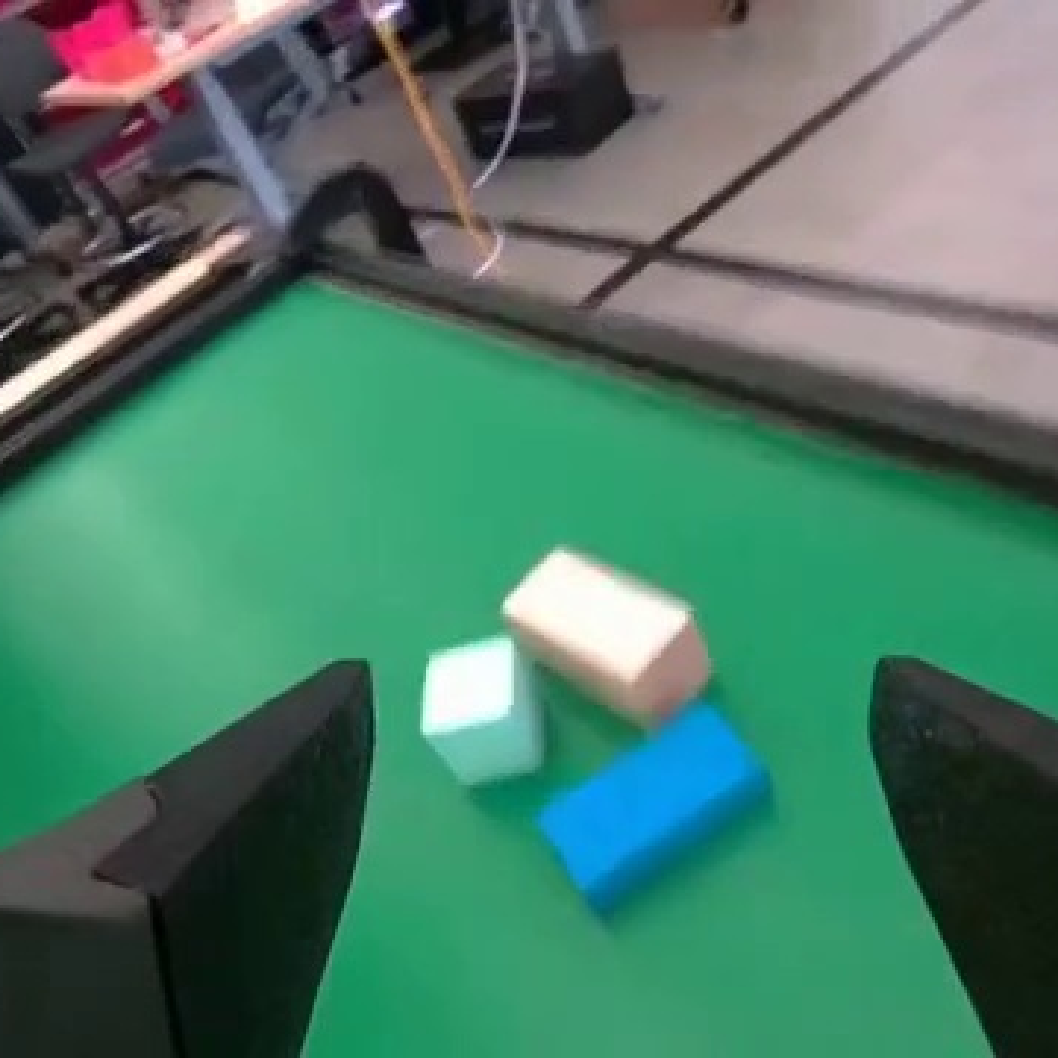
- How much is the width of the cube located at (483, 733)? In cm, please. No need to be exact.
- A grasp on the cube located at (483, 733) requires a jaw opening of about 3 cm.
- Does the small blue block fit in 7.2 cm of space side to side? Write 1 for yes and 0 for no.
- 1
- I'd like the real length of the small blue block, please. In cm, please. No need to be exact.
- The longest measurement of the small blue block is around 6 cm.
